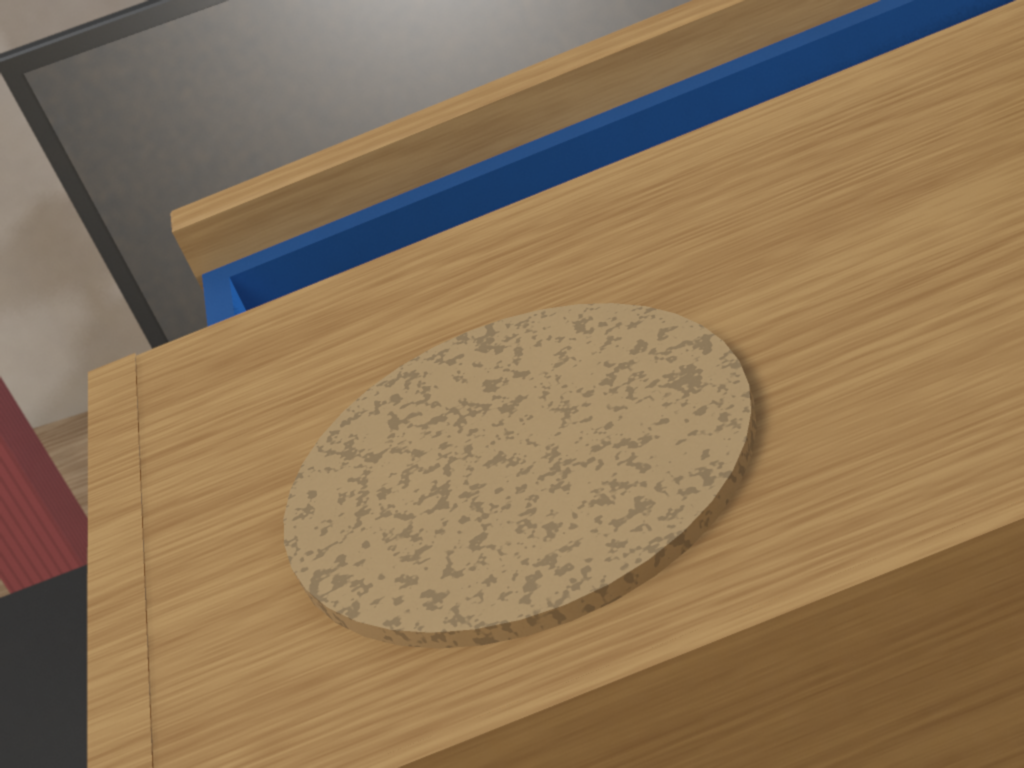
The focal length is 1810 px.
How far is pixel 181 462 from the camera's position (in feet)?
1.28

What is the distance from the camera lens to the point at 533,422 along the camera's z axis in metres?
0.35

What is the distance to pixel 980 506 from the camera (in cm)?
30.0

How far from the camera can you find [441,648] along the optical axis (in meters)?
0.32

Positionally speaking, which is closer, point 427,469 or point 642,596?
point 642,596

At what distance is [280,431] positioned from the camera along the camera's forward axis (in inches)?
15.24

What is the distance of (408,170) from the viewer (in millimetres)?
520

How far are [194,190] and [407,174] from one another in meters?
0.30

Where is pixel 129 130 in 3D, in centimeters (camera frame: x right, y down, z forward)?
(-16.5, -10.9, 78.3)

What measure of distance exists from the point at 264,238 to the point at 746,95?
0.14 m

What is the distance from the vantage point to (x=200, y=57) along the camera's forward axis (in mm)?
766

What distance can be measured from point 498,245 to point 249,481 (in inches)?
3.34

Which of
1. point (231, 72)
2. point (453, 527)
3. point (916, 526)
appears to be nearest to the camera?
point (916, 526)

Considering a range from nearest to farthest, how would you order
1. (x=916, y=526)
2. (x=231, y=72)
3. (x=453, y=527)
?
(x=916, y=526) < (x=453, y=527) < (x=231, y=72)

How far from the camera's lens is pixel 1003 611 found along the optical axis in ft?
1.00

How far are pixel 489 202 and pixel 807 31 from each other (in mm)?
104

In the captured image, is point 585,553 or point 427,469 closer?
point 585,553

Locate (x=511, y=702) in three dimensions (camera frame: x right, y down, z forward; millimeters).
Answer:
(0, 53, 300)

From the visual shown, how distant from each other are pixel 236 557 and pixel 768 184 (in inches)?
5.63

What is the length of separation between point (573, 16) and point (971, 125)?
0.40 m

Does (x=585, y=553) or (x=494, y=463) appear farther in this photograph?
(x=494, y=463)

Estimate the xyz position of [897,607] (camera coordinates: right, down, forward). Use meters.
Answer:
(0.064, 0.037, 0.300)

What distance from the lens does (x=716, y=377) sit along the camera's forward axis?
345 millimetres
